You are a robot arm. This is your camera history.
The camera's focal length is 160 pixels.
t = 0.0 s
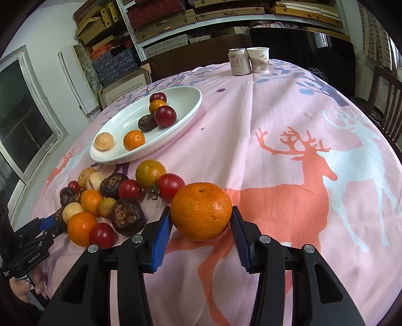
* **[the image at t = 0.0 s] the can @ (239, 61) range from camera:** 37 centimeters
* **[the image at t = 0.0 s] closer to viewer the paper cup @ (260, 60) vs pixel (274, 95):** pixel (274, 95)
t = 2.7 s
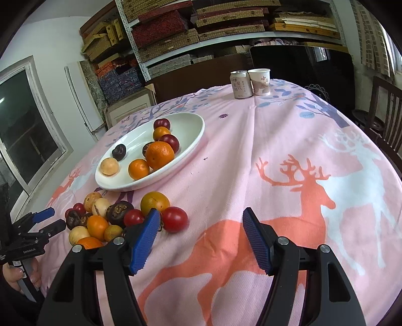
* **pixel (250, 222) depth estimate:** 10 centimeters
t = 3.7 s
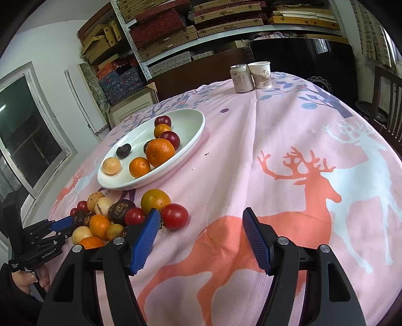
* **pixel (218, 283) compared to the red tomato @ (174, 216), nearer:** pixel (218, 283)
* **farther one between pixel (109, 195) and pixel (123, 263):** pixel (109, 195)
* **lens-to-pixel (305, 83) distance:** 32 centimeters
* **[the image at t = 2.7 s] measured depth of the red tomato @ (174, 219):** 15 centimeters
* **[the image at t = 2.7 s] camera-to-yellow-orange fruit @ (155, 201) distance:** 17 centimeters
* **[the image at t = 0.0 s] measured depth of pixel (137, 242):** 7 centimeters
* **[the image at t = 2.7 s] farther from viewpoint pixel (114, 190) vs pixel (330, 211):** pixel (114, 190)
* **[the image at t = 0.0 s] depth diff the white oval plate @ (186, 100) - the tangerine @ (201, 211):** 21 centimeters
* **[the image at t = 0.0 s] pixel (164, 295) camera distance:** 9 centimeters
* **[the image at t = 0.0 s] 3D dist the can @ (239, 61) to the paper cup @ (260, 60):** 6 centimeters
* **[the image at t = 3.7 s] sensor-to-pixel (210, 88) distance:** 57 centimeters
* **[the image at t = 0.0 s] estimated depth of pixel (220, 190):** 11 centimeters
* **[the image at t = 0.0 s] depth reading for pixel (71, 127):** 102 centimeters
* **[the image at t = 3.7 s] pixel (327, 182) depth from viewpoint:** 13 centimeters
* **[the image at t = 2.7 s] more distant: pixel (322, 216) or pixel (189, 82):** pixel (189, 82)
